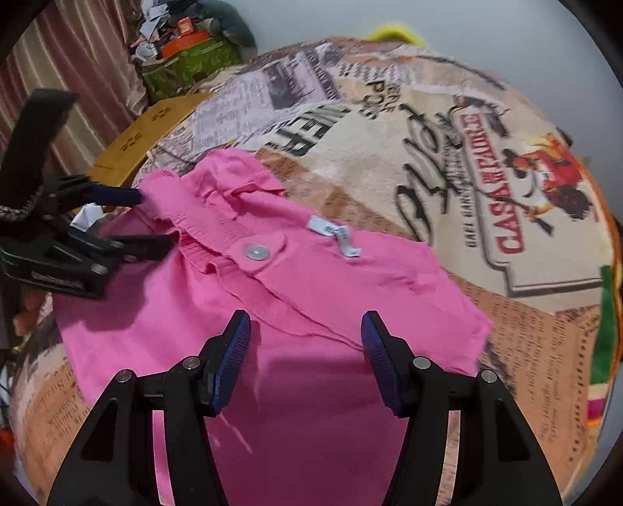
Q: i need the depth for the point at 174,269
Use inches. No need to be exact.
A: 6 in.
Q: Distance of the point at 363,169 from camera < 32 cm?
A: Yes.
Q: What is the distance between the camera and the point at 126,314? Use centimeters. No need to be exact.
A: 13 cm.
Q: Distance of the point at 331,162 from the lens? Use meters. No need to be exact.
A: 0.20 m.
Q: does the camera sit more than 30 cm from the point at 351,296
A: No.
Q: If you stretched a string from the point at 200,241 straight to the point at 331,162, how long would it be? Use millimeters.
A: 133 mm.
